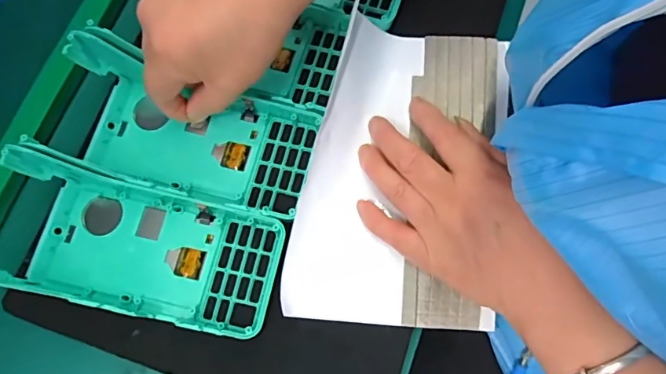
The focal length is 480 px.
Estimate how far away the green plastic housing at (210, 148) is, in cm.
31.2
